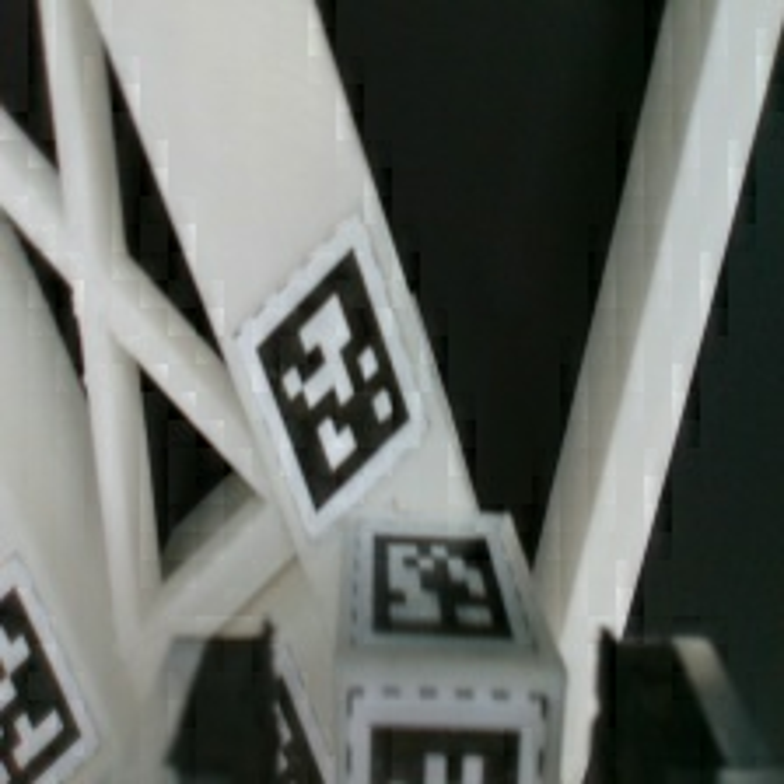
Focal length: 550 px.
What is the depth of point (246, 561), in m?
0.12
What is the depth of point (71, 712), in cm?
11.4
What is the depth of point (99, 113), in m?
0.12
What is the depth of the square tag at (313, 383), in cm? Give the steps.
Real size ≈ 2.8 cm
Edges: (256, 403), (402, 354)
Size in the image = √((402 - 256)² + (403 - 354)²) = 154 px
Depth = focal length · real size / size in the image = 550 · 2.8 / 154 = 10.0 cm
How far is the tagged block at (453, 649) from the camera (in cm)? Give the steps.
Real size ≈ 3.2 cm
Edges: (341, 649), (554, 649)
Size in the image = 554 - 341 = 213 px
Depth = focal length · real size / size in the image = 550 · 3.2 / 213 = 8.3 cm
